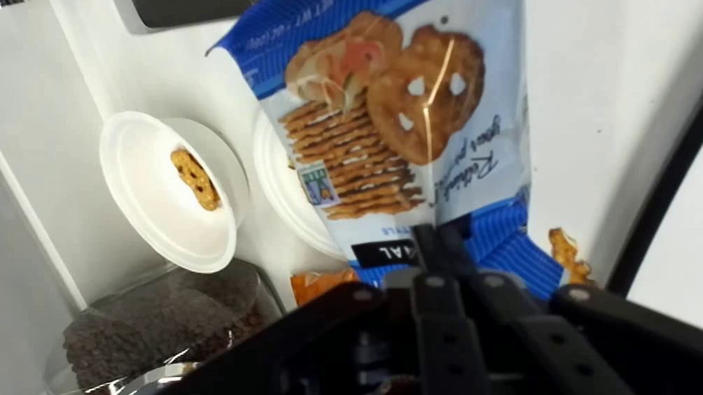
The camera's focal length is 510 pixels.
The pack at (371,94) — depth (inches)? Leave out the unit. 6.0
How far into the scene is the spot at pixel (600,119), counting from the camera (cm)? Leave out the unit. 27.5
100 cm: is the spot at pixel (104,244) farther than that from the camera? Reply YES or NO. NO
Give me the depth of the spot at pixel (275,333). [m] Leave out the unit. 0.104
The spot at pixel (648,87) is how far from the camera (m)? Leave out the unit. 0.258
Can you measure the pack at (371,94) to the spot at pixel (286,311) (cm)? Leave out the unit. 40.2
